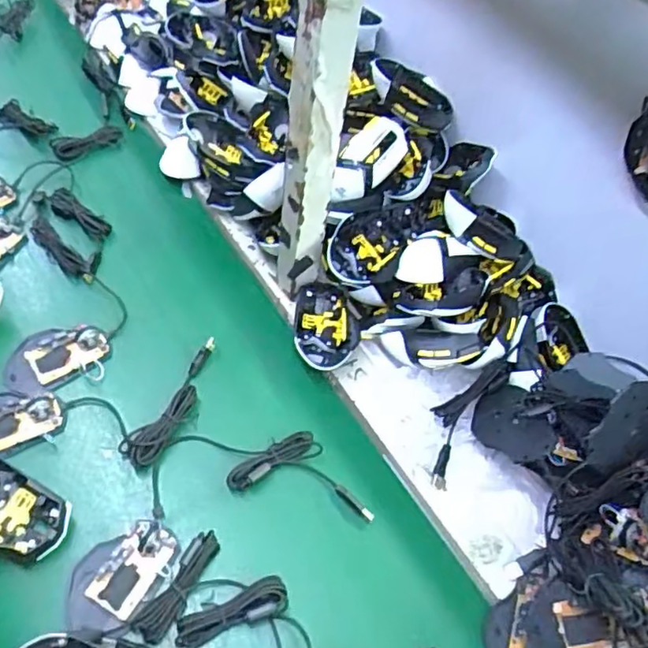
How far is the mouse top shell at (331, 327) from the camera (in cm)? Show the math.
Edges: (327, 283), (327, 371)
Actual size ≈ 10.4 cm
Size in pixels = 371 − 283 = 88 px
Focal length ≈ 600 px
Depth = focal length × actual size / size in pixels = 600 × 10.4 / 88 = 70.9 cm
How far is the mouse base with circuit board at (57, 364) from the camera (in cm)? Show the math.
Edges: (3, 374), (111, 345)
Actual size ≈ 12.3 cm
Size in pixels = √((111 − 3)² + (374 − 345)²) = 112 px
Depth = focal length × actual size / size in pixels = 600 × 12.3 / 112 = 65.9 cm
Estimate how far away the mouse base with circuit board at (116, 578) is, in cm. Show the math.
Edges: (155, 520), (72, 632)
Actual size ≈ 12.6 cm
Size in pixels = √((155 − 72)² + (632 − 520)²) = 139 px
Depth = focal length × actual size / size in pixels = 600 × 12.6 / 139 = 54.4 cm
